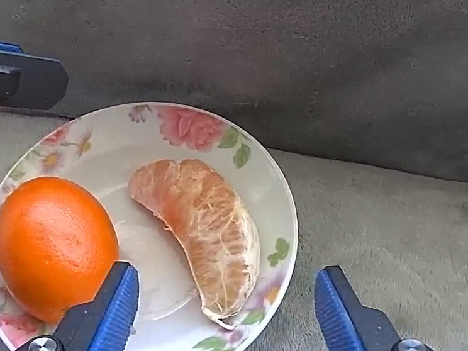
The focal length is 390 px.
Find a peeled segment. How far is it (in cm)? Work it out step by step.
Pixel: (187, 195)
Opposite edges: (182, 248), (246, 208)
Apparent size = √((246 − 182)² + (248 − 208)²) = 75 px
True size ≈ 3.8 cm
Depth = focal length × true size ÷ apparent size = 390 × 3.8 ÷ 75 = 19.8 cm
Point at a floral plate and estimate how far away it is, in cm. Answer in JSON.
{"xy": [177, 346], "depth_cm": 16.9}
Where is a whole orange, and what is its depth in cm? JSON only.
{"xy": [55, 234], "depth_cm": 15.8}
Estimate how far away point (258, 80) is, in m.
0.22
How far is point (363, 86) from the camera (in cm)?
20.4
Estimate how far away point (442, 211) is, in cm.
22.6
